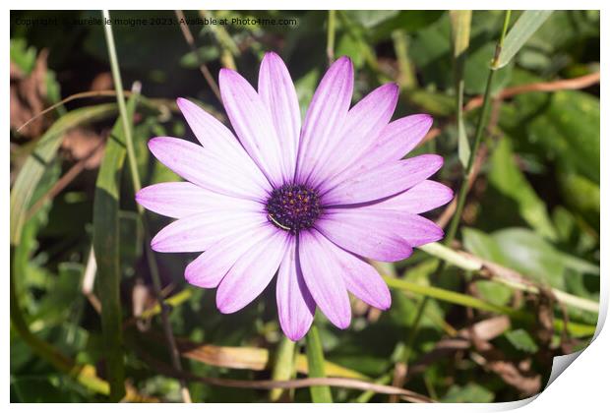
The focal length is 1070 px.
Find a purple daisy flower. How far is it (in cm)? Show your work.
Location: (295, 195)
Edges: (145, 206), (449, 189)
Span in the image = √((449 - 145)² + (206 - 189)²) = 304 px
Physical span ≈ 5.7 cm
Distance = focal length · physical span / span in the image = 1070 · 5.7 / 304 = 20.1 cm
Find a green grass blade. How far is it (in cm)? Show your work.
Location: (111, 254)
Edges: (111, 398), (132, 97)
Span in the image = √((132 - 111)² + (398 - 97)²) = 302 px
Physical span ≈ 6.2 cm
Distance = focal length · physical span / span in the image = 1070 · 6.2 / 302 = 22.0 cm
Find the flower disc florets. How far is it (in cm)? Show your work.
Location: (293, 207)
Edges: (267, 207), (320, 206)
Span in the image = √((320 - 267)² + (207 - 206)²) = 53 px
Physical span ≈ 1.0 cm
Distance = focal length · physical span / span in the image = 1070 · 1.0 / 53 = 20.2 cm
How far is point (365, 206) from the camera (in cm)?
20.0
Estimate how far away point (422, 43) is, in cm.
24.4
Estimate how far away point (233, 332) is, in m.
0.23
